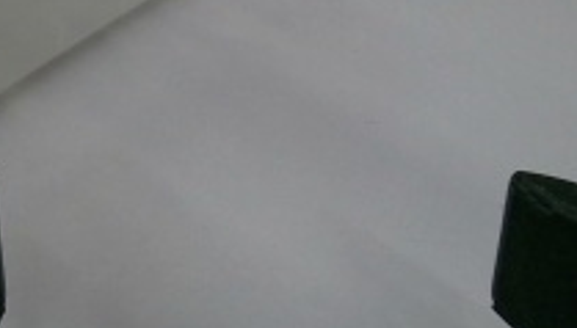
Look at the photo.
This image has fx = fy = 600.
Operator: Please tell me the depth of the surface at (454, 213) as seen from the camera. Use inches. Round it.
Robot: Depth: 7 in.
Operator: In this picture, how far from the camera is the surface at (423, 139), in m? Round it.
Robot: Somewhere near 0.20 m.
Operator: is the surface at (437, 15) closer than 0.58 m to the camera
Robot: Yes.
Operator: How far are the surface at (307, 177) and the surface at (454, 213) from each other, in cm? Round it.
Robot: Roughly 4 cm in a straight line.
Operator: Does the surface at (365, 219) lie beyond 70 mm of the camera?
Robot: Yes.
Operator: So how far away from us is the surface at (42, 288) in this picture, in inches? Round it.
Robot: That's 5 in.
